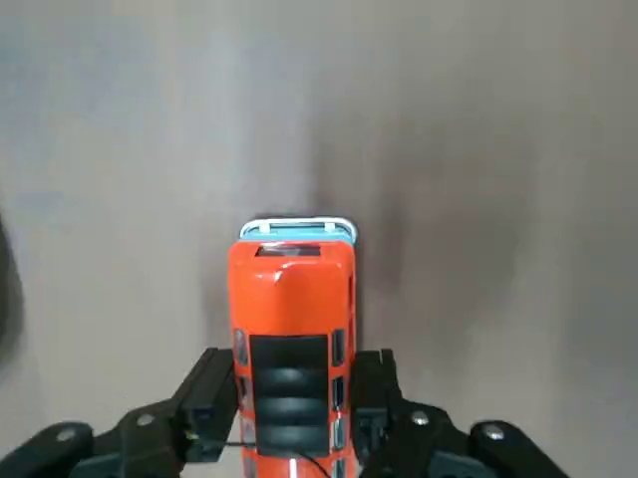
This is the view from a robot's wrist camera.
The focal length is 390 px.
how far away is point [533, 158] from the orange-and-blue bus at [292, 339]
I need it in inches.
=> 5.2 in
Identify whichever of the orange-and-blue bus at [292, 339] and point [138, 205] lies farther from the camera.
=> Point [138, 205]
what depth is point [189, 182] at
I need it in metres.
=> 0.175 m
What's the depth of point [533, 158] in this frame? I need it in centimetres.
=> 16.9 cm
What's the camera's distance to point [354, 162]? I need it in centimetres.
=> 17.2 cm
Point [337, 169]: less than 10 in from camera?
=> Yes
